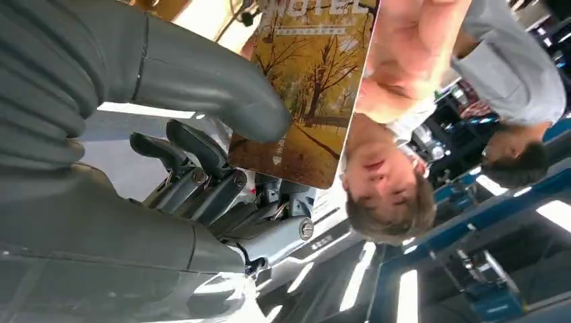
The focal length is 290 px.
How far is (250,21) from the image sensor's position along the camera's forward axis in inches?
21.84

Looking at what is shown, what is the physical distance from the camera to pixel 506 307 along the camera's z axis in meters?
1.82

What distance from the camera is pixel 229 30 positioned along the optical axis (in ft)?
1.82

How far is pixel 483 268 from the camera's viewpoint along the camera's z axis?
6.305ft

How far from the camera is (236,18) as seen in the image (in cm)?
53.2

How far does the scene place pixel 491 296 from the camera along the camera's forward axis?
1864mm
